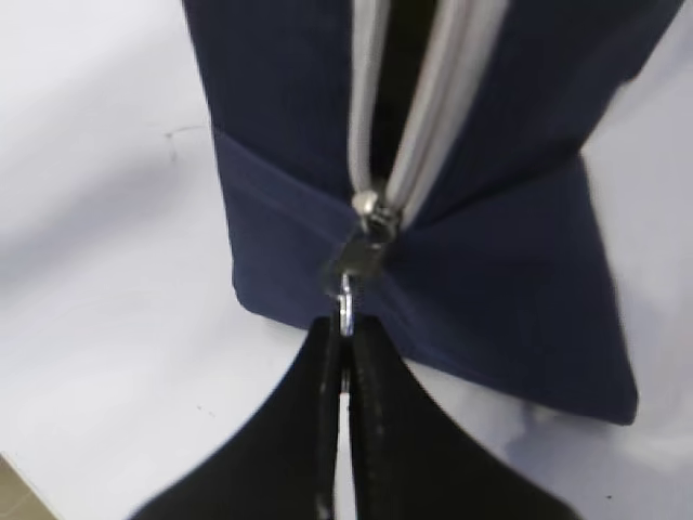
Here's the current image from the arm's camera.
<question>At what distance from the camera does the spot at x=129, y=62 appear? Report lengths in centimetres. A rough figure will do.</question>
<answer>36 centimetres</answer>
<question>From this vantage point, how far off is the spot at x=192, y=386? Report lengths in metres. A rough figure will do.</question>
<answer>0.20 metres</answer>
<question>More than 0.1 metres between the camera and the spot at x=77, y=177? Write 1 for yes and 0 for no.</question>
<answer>1</answer>
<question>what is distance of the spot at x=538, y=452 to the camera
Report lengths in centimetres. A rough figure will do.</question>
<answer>17 centimetres</answer>
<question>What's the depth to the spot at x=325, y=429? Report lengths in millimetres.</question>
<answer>76 millimetres</answer>
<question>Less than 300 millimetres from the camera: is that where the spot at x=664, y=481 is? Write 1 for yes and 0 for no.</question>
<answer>1</answer>
